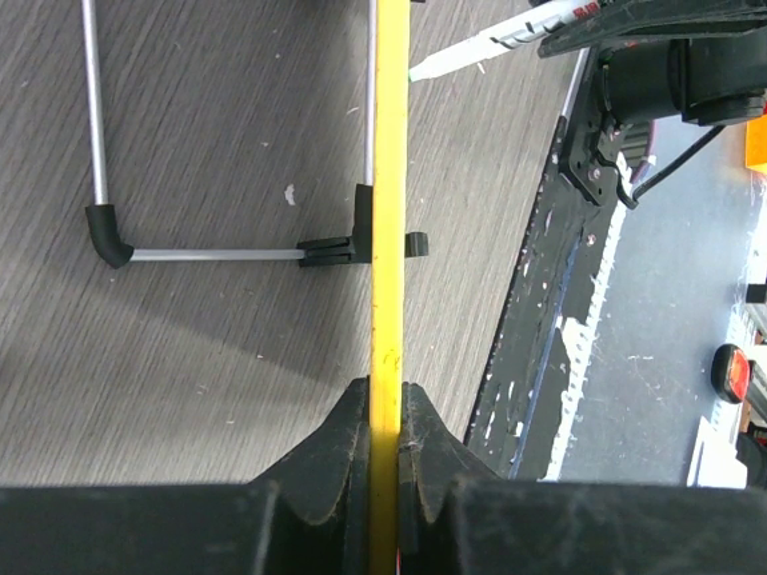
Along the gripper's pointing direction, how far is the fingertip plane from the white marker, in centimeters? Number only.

13.0

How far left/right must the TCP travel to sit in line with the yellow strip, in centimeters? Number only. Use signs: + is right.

+0.2

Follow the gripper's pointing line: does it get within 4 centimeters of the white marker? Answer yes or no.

No.

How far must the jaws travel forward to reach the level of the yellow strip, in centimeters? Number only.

0.9

